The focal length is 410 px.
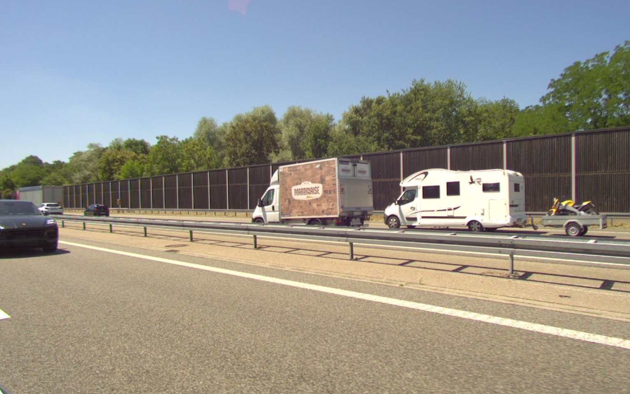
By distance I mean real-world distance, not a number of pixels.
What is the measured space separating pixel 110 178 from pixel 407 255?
256 ft

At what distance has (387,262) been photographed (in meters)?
9.96

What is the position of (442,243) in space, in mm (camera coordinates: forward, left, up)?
(8379, -2629, -929)

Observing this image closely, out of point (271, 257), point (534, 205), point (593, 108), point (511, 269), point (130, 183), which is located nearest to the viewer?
point (511, 269)

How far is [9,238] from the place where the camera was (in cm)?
1509

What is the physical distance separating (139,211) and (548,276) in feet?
218

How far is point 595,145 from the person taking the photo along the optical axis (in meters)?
23.2

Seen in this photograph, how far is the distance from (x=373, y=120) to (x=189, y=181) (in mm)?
25809

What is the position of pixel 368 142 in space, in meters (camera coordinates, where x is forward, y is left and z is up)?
(40.09, -5.25, 5.16)

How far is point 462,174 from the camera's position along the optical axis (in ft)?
60.2

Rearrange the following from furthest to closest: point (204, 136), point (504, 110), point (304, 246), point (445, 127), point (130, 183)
point (204, 136)
point (130, 183)
point (504, 110)
point (445, 127)
point (304, 246)

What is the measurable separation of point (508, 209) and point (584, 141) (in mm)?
10790

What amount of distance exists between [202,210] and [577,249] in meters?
49.8

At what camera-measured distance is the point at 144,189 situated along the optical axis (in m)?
64.5

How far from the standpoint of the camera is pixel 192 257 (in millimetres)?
11890

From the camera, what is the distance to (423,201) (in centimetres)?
1369

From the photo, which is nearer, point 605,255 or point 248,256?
point 605,255

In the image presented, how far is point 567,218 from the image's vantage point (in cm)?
1546

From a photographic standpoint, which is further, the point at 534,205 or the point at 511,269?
the point at 534,205

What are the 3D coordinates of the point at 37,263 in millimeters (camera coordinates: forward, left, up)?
(11186, 7300, -1706)

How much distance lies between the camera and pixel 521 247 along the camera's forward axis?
24.1ft

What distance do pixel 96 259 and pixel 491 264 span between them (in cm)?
1039

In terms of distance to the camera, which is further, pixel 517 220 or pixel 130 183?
pixel 130 183
